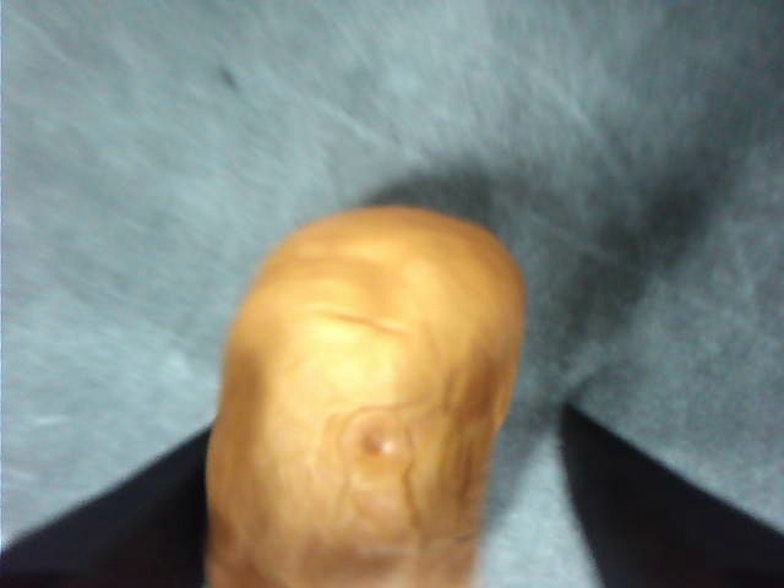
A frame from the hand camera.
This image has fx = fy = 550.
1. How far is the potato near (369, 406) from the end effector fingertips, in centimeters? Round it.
around 5 centimeters
